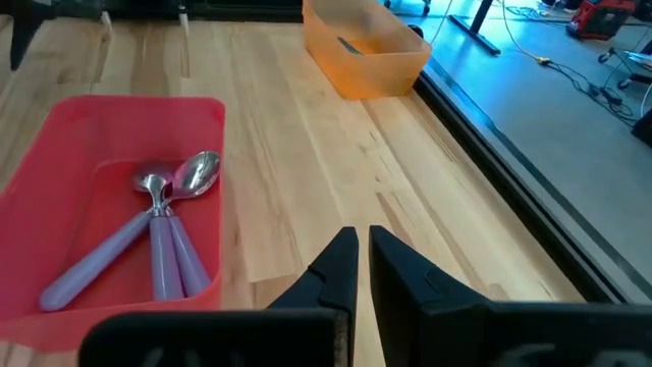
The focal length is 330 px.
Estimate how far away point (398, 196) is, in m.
0.34
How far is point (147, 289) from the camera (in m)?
0.23
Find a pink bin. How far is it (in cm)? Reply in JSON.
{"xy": [71, 199], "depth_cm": 26.0}
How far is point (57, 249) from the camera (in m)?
0.24
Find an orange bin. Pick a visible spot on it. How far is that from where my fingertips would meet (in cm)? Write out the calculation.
Where the fingertips would meet: pixel (364, 240), depth ~ 10.9 cm
Orange bin: pixel (377, 65), depth ~ 41.5 cm
Ahead = object depth - fingertip depth = 41.5 - 10.9 = 30.6 cm
Right of the fingertips ~ 4.6 cm
Down from the fingertips ~ -16.7 cm
Distance = sqrt(ahead**2 + right**2 + down**2) = sqrt(30.6**2 + 4.6**2 + (-16.7)**2) = 35.2 cm
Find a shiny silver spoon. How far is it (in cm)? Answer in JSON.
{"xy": [153, 177], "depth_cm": 28.9}
